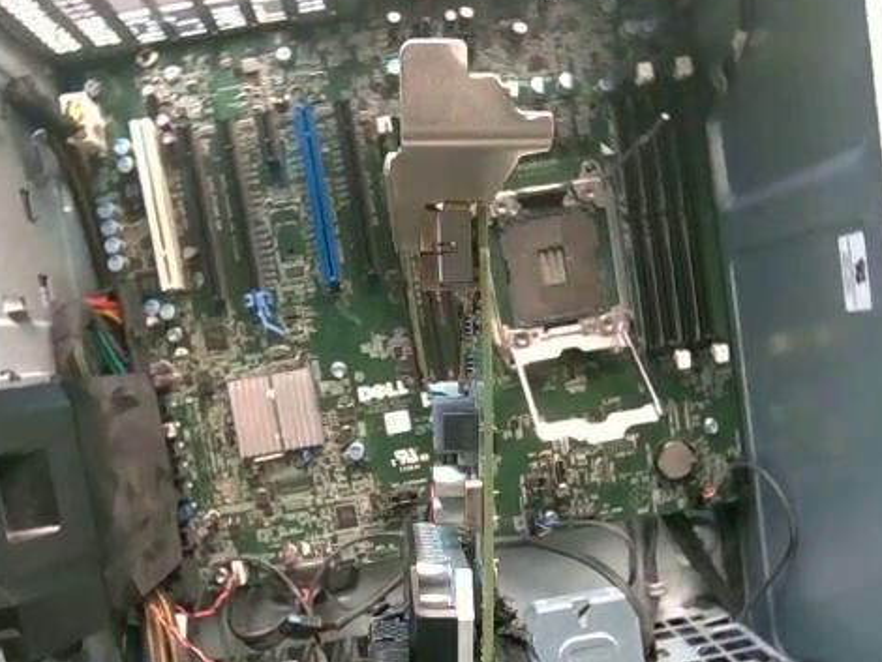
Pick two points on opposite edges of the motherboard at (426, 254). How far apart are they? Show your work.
Real size ≈ 31.3 cm
Edge pixels: (117, 293), (713, 218)
Size in the image = √((713 - 117)² + (293 - 218)²) = 601 px
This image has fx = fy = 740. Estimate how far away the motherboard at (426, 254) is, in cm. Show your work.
Depth = focal length × real size / size in the image = 740 × 31.3 / 601 = 38.5 cm
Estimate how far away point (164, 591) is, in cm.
35.0
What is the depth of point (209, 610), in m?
0.396
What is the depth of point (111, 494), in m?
0.301
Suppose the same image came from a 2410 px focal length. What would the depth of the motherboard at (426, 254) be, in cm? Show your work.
Depth = focal length × real size / size in the image = 2410 × 31.3 / 601 = 125.5 cm
